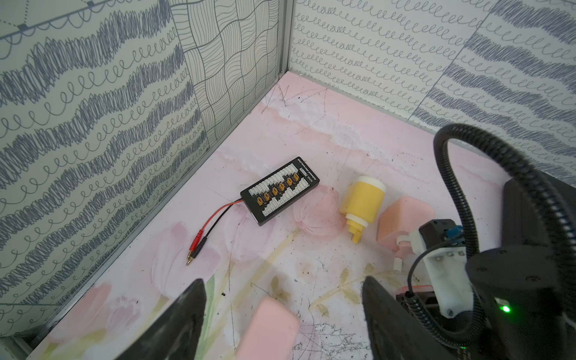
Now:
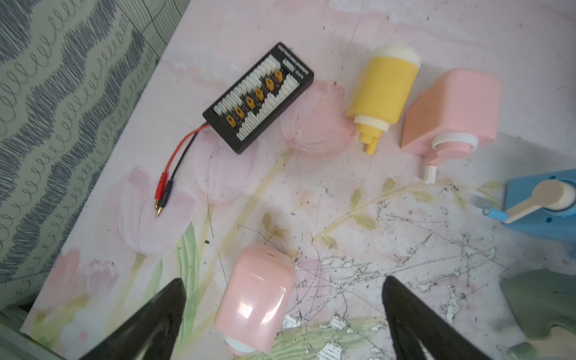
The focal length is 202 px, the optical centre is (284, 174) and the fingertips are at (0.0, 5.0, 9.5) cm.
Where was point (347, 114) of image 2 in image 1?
[340, 211]
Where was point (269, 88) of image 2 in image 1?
[288, 183]
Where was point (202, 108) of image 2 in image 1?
[239, 188]
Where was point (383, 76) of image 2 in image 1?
[363, 193]
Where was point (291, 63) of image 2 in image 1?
[305, 171]
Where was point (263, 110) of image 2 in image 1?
[283, 198]
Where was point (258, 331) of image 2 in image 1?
out of view
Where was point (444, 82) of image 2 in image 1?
[400, 203]
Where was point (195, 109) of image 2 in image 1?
[233, 188]
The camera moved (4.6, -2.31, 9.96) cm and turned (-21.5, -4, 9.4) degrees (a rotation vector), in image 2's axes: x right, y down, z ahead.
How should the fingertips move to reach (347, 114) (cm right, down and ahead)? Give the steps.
In image 1: (340, 211)
Lens distortion: small
Without the rotation = (340, 211) rotated by (21.5, 4, -9.4) degrees = (355, 123)
Parallax in y = 123 - 114 = 9 px, too small to triangulate
Estimated depth ≈ 26.7 cm
Right of the camera ≈ 8.3 cm
Down from the camera ≈ -7.4 cm
From the fingertips = (right, down, depth) - fingertips = (8.3, -7.4, 26.7) - (0.0, 5.0, 9.5) = (8.3, -12.4, 17.2) cm
Is that point where the fingertips would close? no
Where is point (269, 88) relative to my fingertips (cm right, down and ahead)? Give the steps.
In image 1: (288, 183)
Lens distortion: small
Without the rotation = (288, 183) rotated by (21.5, 4, -9.4) degrees = (298, 103)
Parallax in x = 298 - 269 = 29 px
Pixels from centre = 298 - 284 = 14 px
Depth = (focal length · move right - pixels from centre · move ahead) / parallax = (202 · 4.6 - 14 · 9.96) / 29 = (929.2 - 139.44) / 29 = 789.76 / 29 = 27.2 cm
Right of the camera ≈ -2.0 cm
Down from the camera ≈ -10.9 cm
From the fingertips = (right, down, depth) - fingertips = (-2.0, -10.9, 27.2) - (0.0, 5.0, 9.5) = (-2.0, -15.9, 17.7) cm
Is that point where the fingertips would close? no
